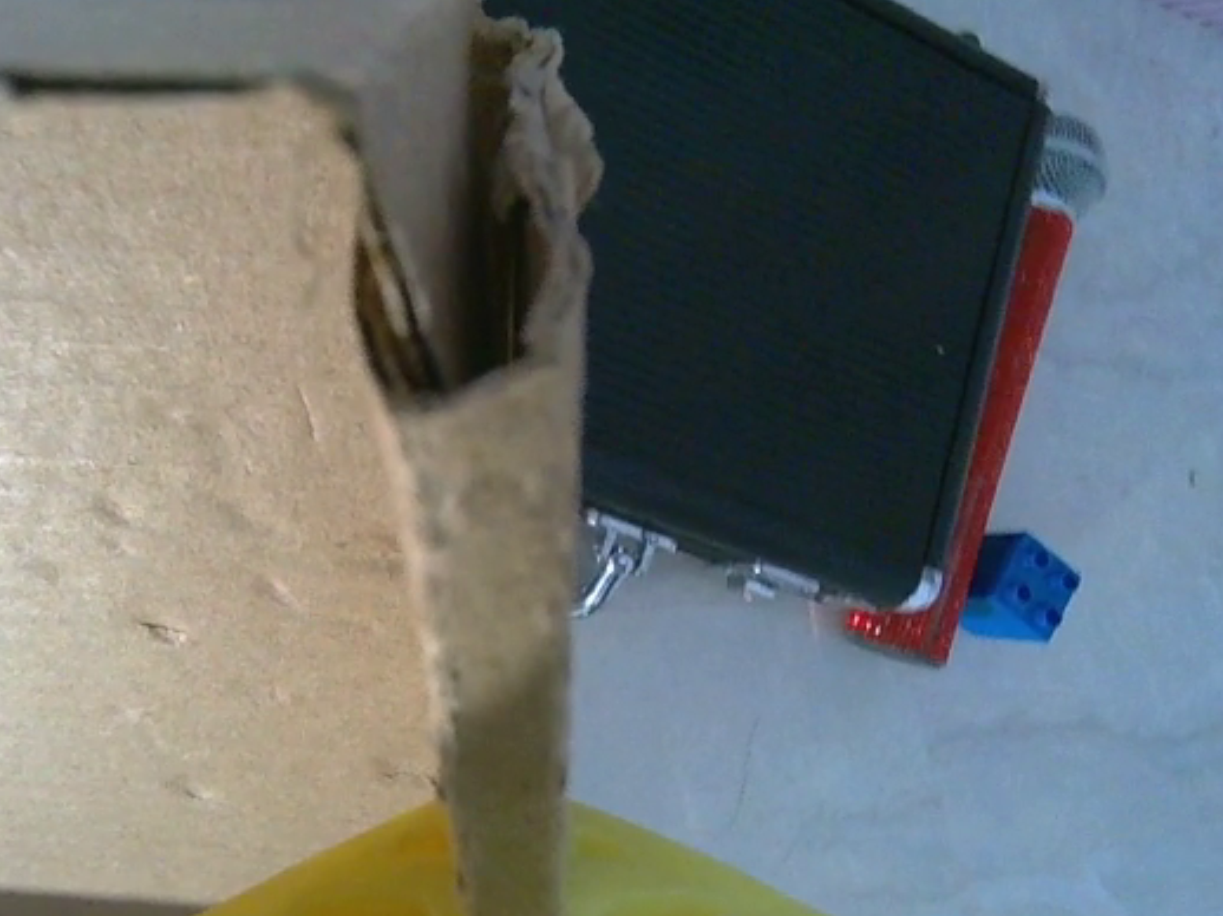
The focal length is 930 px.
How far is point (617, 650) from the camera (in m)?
0.349
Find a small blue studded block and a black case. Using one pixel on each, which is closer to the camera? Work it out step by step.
Small blue studded block: at (1021, 586), depth ≈ 35.1 cm
Black case: at (766, 237), depth ≈ 30.1 cm
Comparison: 30.1 < 35.1
Answer: black case
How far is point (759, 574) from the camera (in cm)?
31.9
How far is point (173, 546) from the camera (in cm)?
8.9
